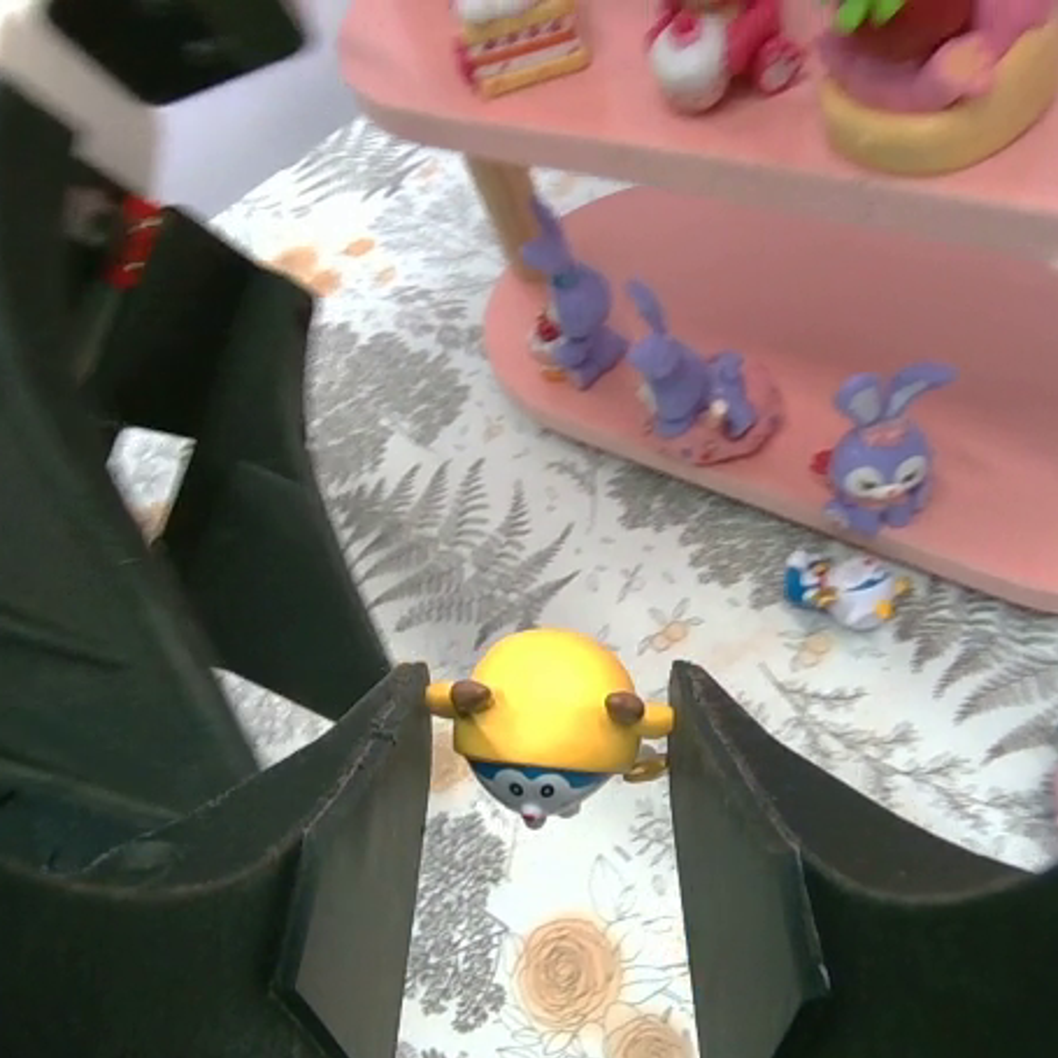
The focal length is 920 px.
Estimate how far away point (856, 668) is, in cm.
36.9
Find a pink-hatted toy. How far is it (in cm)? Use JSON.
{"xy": [708, 45], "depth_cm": 24.7}
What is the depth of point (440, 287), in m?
0.576
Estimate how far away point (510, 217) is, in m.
0.444
